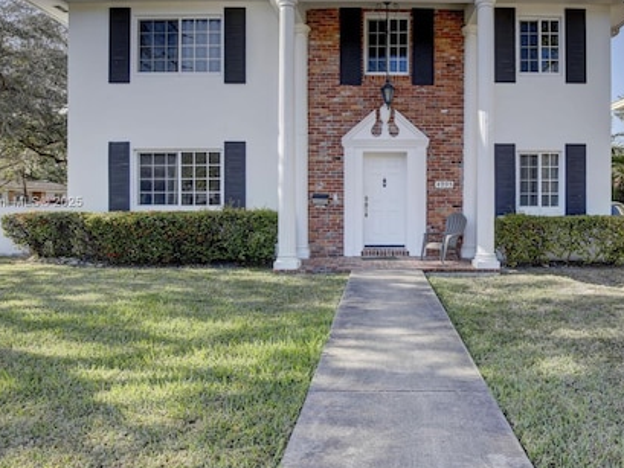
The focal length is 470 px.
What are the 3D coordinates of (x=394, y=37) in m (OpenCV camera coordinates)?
(1.79, -4.26, 9.77)

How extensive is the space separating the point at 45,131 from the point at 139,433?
17.9m

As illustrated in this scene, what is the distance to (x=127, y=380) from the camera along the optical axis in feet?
13.3

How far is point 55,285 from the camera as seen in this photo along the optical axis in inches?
321

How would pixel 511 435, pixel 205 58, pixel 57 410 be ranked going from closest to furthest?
1. pixel 511 435
2. pixel 57 410
3. pixel 205 58

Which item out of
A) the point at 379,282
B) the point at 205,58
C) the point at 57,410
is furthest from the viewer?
the point at 205,58

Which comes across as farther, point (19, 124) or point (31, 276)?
point (19, 124)

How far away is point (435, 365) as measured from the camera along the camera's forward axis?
4124 mm

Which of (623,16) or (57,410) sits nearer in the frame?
(57,410)

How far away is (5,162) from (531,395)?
2931 cm

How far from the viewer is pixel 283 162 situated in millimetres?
8721

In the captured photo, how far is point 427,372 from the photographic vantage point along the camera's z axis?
397cm

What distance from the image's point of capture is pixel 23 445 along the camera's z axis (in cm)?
312

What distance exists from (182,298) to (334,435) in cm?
445

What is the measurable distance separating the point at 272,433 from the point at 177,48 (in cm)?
970

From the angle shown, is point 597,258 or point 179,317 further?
point 597,258

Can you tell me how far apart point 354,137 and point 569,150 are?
4.68m

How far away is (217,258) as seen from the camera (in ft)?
32.7

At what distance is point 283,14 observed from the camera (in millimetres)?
8598

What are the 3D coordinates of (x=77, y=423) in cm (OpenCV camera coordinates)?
(-147, 120, 335)

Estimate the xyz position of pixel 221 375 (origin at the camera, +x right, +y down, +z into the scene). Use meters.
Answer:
(-0.70, 1.14, 4.04)

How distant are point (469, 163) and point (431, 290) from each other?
374 cm

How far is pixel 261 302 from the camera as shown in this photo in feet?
21.8
